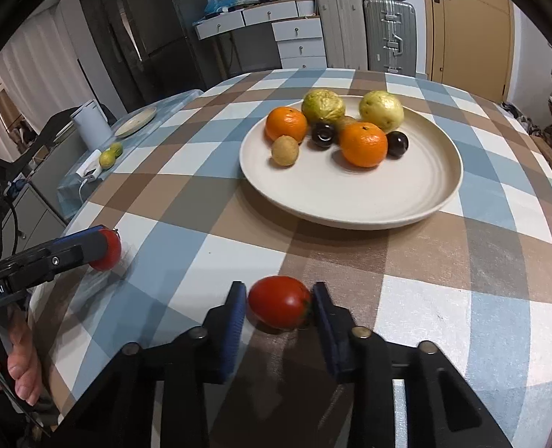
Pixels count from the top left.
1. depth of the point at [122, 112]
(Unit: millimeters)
2403 millimeters.
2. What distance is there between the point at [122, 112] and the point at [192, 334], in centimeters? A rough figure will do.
354 centimeters.
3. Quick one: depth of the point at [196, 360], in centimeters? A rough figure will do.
6 centimeters.
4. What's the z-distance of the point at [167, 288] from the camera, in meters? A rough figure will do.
0.15 meters.
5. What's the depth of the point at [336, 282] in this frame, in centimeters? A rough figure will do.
13 centimeters.
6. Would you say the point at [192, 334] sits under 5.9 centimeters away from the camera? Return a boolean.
False
